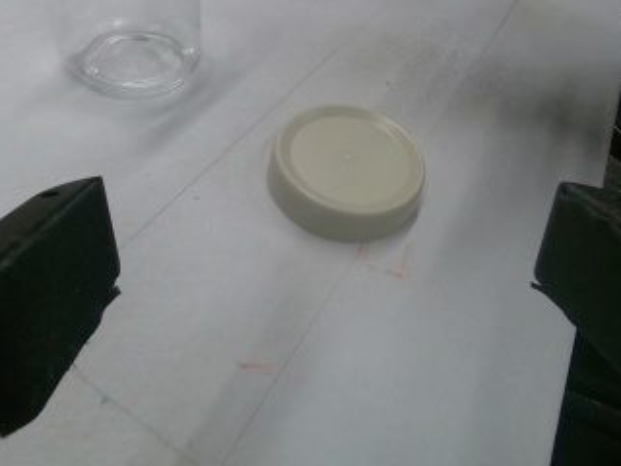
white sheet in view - Yes
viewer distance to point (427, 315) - 0.197 m
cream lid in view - Yes
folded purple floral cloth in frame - No
